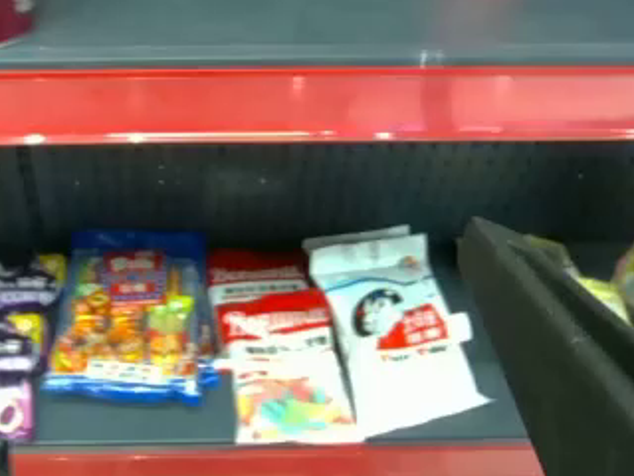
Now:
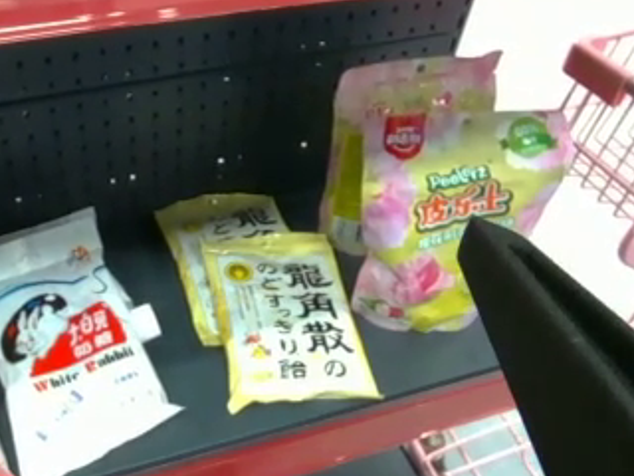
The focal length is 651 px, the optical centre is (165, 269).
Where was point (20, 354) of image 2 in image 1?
[367, 331]
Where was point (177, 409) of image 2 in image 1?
[486, 400]
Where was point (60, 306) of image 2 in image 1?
[397, 300]
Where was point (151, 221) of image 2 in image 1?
[452, 245]
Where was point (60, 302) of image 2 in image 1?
[397, 297]
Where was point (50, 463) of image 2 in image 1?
[385, 418]
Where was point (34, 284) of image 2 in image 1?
[376, 279]
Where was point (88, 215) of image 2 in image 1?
[413, 233]
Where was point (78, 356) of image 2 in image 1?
[410, 341]
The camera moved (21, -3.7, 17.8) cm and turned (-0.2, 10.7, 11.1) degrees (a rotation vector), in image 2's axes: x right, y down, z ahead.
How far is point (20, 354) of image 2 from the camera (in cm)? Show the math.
In image 1: (367, 331)
Lens distortion: small
With the camera's turn undone = (367, 331) rotated by (0.2, -10.7, -11.1) degrees = (248, 299)
Shift in x = 248 - 20 = 228 px
Pixels from centre = 248 - 165 = 83 px
Depth = (focal length * move right - pixels from centre * move ahead) / shift = (651 * 21 - 83 * 17.8) / 228 = (13671 - 1477.4) / 228 = 12193.6 / 228 = 53.5 cm
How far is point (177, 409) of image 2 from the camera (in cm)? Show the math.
In image 1: (486, 400)
Lens distortion: small
With the camera's turn undone = (486, 400) rotated by (0.2, -10.7, -11.1) degrees = (364, 340)
Shift in x = 364 - 177 = 187 px
Pixels from centre = 364 - 165 = 199 px
Depth = (focal length * move right - pixels from centre * move ahead) / shift = (651 * 21 - 199 * 17.8) / 187 = (13671 - 3542.2) / 187 = 10128.8 / 187 = 54.2 cm
